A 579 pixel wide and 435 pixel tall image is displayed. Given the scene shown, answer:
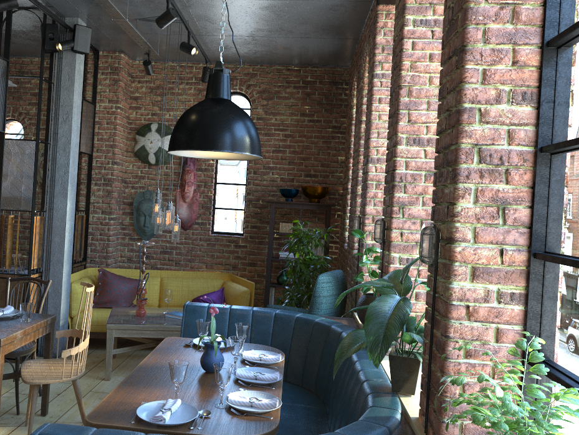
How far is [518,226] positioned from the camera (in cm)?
189

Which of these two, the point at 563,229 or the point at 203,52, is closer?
the point at 563,229

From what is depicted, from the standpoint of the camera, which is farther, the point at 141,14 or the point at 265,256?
the point at 265,256

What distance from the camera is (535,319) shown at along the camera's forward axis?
1.87m

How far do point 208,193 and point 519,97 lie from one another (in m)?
5.10

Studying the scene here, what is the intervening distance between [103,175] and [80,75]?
4.57 ft

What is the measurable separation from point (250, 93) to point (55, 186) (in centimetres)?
262

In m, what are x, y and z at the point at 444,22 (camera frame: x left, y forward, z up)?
(-0.59, 2.16, 0.75)

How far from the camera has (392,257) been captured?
3103 mm

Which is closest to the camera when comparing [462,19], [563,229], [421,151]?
[563,229]

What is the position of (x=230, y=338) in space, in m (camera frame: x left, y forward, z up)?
(0.33, 3.11, -0.68)

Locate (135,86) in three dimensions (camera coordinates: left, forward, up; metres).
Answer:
(1.92, 6.65, 1.63)

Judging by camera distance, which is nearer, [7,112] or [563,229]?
[563,229]

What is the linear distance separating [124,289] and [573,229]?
5041 mm

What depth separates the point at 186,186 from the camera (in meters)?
6.51

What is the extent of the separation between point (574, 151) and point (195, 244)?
5.38m

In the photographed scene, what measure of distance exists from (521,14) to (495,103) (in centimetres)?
30

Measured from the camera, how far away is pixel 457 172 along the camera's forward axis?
1.89 m

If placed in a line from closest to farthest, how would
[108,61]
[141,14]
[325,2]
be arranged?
[325,2], [141,14], [108,61]

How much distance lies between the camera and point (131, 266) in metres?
6.69

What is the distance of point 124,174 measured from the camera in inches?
262

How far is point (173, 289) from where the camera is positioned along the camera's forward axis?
6300mm

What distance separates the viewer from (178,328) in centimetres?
482
